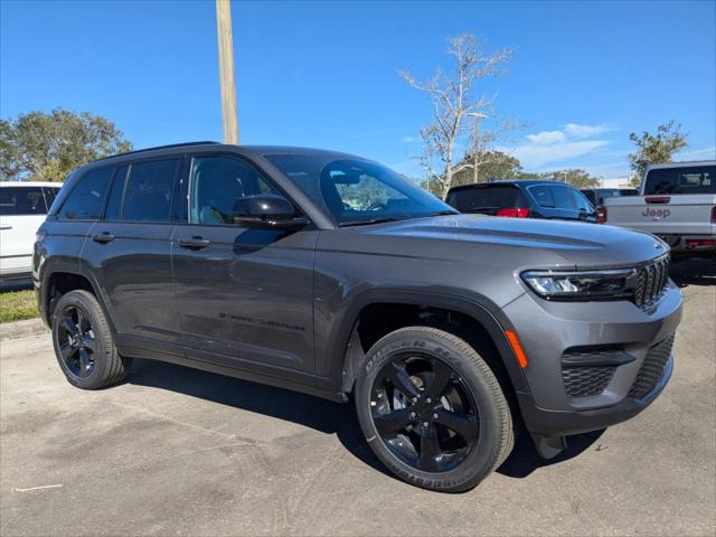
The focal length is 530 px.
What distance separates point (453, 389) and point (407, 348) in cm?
30

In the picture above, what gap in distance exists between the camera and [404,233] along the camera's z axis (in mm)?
2793

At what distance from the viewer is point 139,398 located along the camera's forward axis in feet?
13.9

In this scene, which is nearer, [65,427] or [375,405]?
[375,405]

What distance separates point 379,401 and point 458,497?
0.61 m

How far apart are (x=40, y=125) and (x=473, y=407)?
46.6m

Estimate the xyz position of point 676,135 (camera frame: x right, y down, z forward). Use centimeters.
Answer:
(1848, -770, 3094)

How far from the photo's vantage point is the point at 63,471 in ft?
10.2

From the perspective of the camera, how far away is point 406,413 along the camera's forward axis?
273 centimetres

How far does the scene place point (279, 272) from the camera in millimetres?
3025

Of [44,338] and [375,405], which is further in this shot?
[44,338]

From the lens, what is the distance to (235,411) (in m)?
3.87

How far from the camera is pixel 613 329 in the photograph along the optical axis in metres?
2.32

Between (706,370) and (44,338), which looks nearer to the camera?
(706,370)

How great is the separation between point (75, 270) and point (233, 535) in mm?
2803

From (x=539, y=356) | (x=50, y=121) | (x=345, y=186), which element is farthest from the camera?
(x=50, y=121)

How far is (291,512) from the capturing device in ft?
8.44

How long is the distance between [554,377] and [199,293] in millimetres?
2179

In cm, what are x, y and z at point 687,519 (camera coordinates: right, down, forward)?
(150, 115, 243)

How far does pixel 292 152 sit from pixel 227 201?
55 centimetres

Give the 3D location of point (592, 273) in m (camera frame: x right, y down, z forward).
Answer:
(1.04, 0.02, 2.35)

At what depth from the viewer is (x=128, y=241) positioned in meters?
3.87

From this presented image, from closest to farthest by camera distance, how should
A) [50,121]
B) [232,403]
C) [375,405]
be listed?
[375,405]
[232,403]
[50,121]
